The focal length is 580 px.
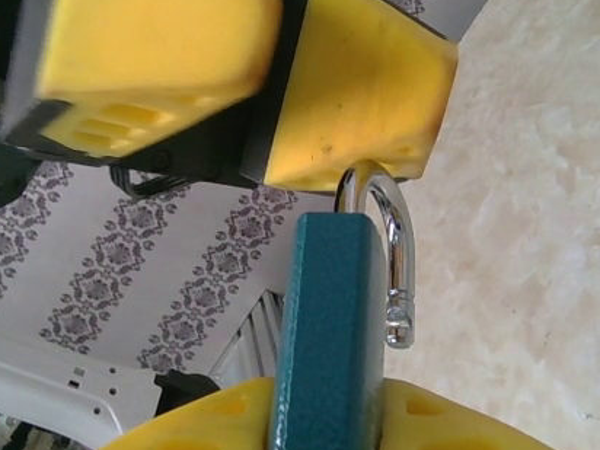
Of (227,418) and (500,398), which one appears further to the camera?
(500,398)

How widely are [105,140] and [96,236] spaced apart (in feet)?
2.22

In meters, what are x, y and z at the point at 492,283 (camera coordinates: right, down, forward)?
(0.142, 0.043, 0.425)

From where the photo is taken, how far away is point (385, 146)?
11.8 centimetres

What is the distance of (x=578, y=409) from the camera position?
0.32 metres

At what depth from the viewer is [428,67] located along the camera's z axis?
109 millimetres

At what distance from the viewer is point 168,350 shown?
82.6 cm

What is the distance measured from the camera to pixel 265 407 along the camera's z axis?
8.3 centimetres

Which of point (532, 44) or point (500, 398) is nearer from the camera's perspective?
point (500, 398)

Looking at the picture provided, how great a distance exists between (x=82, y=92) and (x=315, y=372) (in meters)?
0.06

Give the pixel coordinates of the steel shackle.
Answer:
(393, 241)

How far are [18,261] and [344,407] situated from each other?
0.77m

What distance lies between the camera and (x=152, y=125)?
0.337ft

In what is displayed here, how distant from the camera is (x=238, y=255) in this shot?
2.609 feet

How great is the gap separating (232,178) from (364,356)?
0.11m

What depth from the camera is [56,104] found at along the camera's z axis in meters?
0.09

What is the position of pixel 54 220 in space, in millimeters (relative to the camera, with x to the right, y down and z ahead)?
(-315, -6, 733)

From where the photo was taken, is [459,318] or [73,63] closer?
[73,63]
